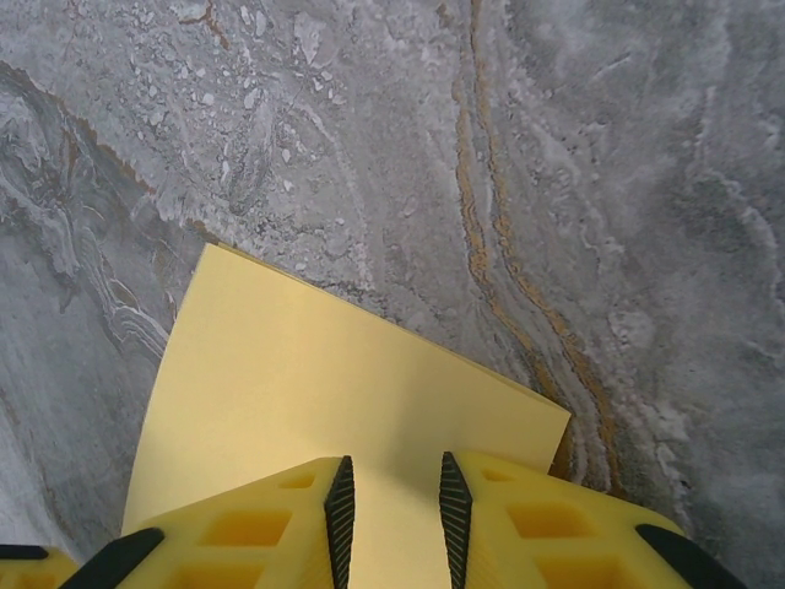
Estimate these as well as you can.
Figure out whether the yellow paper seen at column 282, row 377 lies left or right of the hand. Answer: left
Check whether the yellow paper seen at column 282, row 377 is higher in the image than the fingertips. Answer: yes
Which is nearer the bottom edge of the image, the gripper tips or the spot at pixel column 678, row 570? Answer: the spot at pixel column 678, row 570
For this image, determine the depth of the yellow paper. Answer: 11.7 cm
